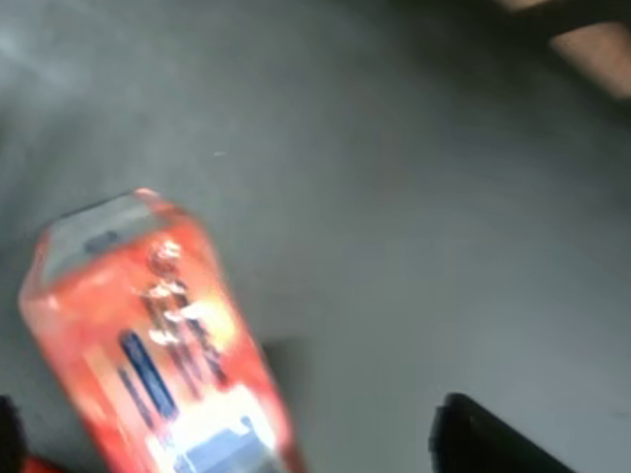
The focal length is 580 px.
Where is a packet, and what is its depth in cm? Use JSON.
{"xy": [136, 327], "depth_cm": 7.8}
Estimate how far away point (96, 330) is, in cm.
7.7
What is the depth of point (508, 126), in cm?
14.9
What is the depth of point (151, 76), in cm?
12.6
